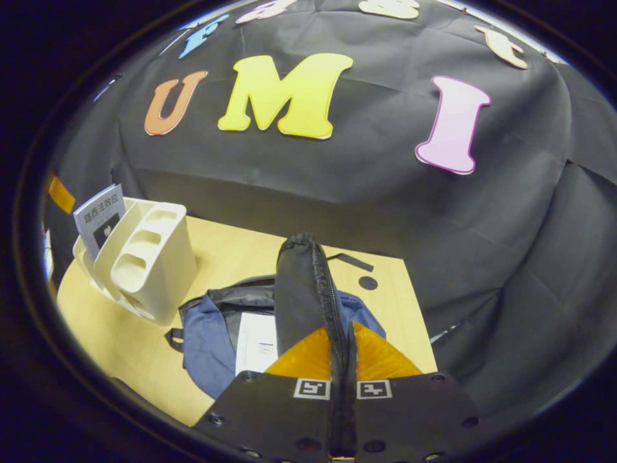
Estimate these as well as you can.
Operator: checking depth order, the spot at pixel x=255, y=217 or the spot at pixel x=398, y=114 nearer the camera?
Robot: spot at pixel x=398, y=114
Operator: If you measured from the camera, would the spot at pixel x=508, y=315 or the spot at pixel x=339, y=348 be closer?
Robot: spot at pixel x=339, y=348
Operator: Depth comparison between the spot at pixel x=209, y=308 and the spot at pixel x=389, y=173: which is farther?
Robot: spot at pixel x=389, y=173
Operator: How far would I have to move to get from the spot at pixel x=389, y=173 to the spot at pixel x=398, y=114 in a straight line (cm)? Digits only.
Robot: 18.0
